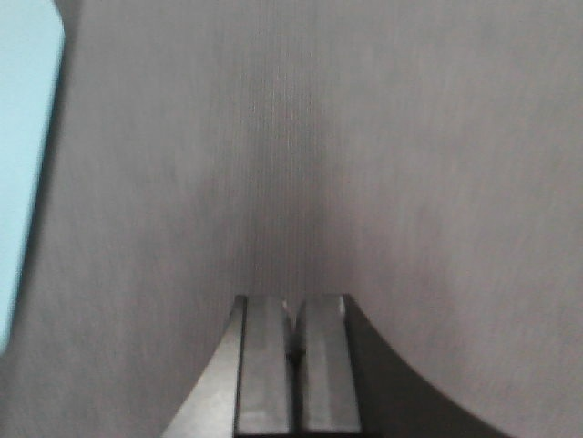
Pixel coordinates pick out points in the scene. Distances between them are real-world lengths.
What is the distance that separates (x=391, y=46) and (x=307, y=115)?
0.271 ft

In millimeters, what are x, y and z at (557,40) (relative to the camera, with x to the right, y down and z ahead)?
(195, -120, 329)

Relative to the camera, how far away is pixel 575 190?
11.26 inches

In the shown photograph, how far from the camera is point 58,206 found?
0.941ft

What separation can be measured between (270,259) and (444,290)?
10.5cm

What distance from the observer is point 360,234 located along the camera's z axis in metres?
0.284

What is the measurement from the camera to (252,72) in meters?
0.331

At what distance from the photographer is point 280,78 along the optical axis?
330mm

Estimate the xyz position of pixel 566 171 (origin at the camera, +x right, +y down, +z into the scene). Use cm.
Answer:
(17.8, -2.3, 29.2)

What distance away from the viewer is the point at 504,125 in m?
0.305

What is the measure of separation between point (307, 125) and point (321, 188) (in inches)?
1.93

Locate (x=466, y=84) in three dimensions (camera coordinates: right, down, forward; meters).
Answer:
(0.124, -0.085, 0.317)

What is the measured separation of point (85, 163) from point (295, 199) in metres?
0.141

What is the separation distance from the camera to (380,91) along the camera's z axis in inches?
12.57

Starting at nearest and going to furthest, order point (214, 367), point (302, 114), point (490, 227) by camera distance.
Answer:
1. point (214, 367)
2. point (490, 227)
3. point (302, 114)

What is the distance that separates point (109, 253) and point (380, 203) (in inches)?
6.74

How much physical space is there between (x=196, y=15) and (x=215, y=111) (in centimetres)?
8.7

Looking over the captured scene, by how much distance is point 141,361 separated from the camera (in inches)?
9.97

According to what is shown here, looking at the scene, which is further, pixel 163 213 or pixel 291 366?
pixel 163 213

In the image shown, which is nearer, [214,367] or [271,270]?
[214,367]

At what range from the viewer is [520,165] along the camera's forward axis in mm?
293

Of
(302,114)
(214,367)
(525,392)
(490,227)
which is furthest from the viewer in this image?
(302,114)
